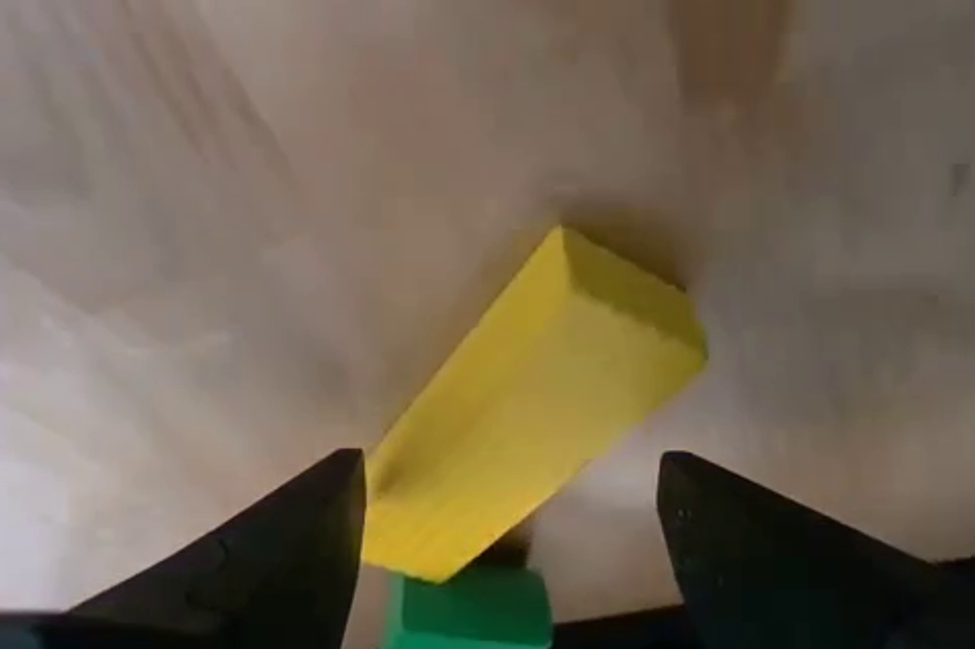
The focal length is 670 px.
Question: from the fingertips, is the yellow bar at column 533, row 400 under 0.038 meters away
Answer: yes

